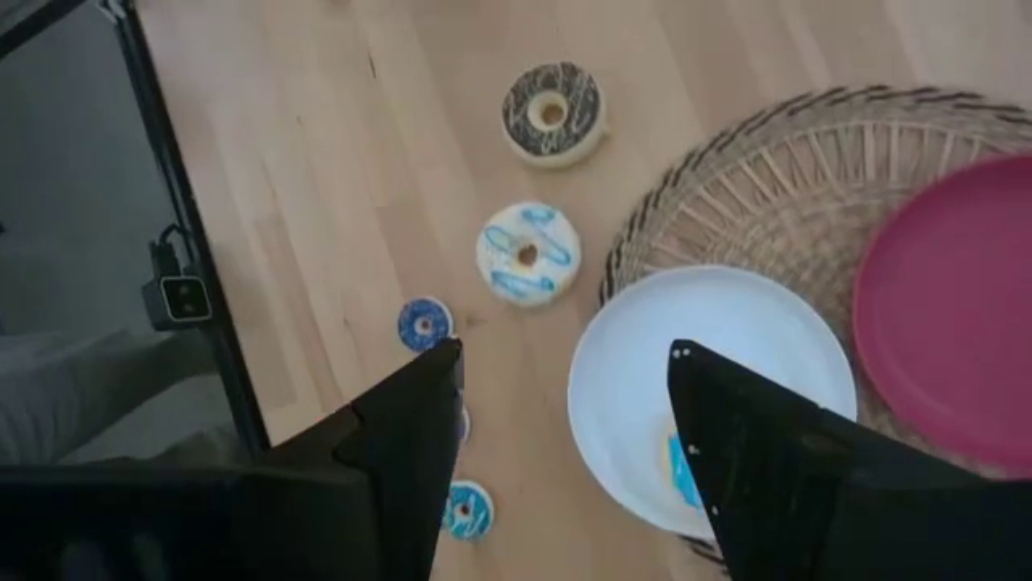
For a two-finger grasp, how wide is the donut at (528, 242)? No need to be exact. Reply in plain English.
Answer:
The donut at (528, 242) is approximately 8 cm in width.
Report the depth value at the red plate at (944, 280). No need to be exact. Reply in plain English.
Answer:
The red plate at (944, 280) lies at roughly 35 cm from the camera.
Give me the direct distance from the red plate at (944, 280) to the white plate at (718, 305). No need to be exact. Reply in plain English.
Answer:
The distance separating the red plate at (944, 280) and the white plate at (718, 305) is roughly 15 cm.
